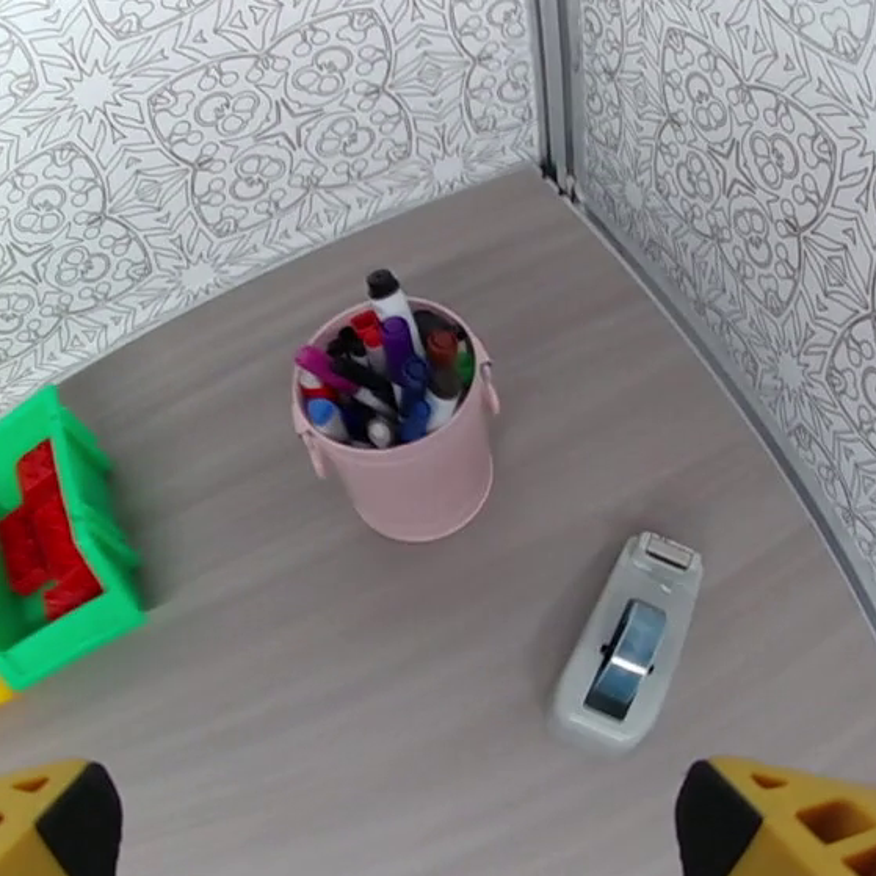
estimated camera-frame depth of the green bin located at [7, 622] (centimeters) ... 38.8
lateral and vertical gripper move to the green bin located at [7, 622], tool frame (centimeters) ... left by 28.2, down by 17.9
